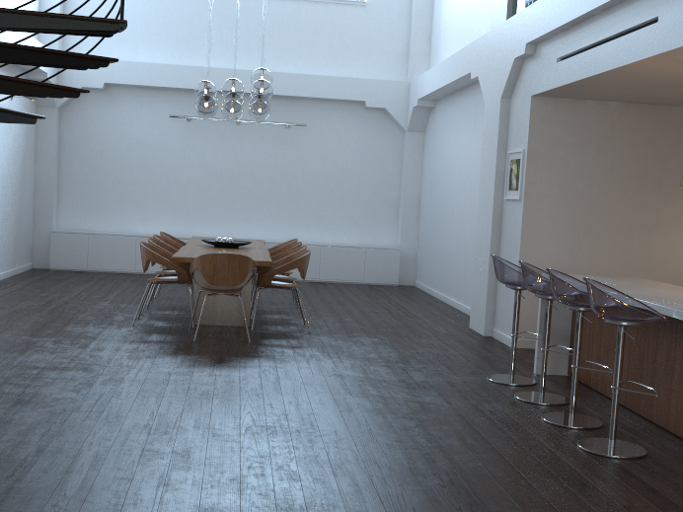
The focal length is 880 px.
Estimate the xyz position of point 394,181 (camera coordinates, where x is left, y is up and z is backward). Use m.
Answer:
(-0.89, 1.26, -14.76)

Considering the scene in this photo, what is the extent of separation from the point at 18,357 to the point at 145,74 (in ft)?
26.0

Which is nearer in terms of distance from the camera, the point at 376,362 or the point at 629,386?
the point at 629,386

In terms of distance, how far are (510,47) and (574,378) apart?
4.36 metres

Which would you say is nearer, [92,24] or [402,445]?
[402,445]

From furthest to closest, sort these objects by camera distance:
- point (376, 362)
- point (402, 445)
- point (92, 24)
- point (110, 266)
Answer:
point (110, 266), point (376, 362), point (92, 24), point (402, 445)

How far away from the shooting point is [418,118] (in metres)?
14.2

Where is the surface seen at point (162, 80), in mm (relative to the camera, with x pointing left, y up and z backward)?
(2843, 2786, -13911)

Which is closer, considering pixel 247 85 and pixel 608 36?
pixel 608 36

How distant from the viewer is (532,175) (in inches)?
341

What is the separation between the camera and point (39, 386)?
19.6 ft

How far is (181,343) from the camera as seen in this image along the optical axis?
7906mm

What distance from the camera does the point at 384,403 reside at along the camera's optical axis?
19.8 feet

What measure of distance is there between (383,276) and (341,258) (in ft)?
2.46

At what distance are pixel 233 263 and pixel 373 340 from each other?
164cm

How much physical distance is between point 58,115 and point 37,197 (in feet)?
4.44

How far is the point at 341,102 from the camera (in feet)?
47.8

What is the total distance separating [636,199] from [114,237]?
826 centimetres

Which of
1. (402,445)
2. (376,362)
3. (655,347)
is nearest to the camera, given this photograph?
(402,445)

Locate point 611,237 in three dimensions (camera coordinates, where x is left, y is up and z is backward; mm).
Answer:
(-2709, 188, -8802)

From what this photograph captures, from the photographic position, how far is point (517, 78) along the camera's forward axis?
9.05 m

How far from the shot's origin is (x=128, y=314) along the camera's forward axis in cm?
954

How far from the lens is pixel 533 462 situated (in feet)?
15.9
